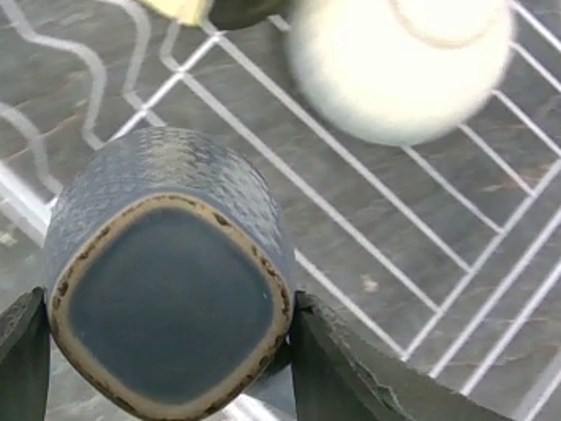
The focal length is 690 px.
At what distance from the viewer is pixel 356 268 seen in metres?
0.40

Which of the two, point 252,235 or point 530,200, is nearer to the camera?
point 252,235

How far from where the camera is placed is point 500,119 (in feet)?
1.44

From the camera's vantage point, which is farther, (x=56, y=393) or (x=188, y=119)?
(x=188, y=119)

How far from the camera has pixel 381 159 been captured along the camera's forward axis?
416 mm

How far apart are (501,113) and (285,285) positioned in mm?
341

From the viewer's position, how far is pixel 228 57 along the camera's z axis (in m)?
0.40

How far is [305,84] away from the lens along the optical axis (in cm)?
37.0

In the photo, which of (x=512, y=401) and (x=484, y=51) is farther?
(x=512, y=401)

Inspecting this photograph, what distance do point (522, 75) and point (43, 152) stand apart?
29.3cm

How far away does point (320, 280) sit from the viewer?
39.4 cm

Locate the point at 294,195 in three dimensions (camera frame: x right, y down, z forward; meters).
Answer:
(0.007, -0.008, 0.398)

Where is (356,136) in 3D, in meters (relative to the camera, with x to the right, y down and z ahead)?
(0.039, -0.039, 0.382)

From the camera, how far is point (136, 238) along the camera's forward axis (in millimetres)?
126

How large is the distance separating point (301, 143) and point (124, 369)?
28.5cm

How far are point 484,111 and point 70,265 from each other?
0.36 m

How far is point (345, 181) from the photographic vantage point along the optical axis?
40.7cm
